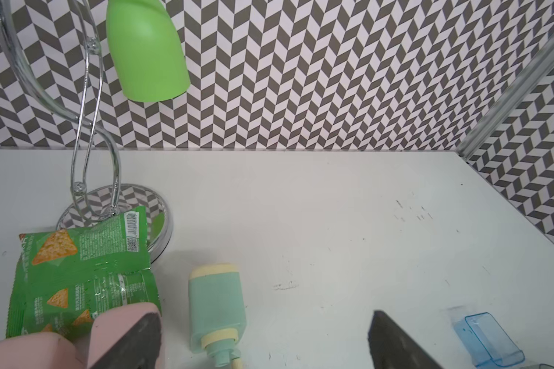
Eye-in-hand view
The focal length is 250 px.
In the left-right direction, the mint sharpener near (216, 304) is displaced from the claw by 0.036 m left.
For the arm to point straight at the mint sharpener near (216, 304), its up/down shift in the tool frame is 0.125 m down.
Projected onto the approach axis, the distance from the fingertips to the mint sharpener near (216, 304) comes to 0.101 m.
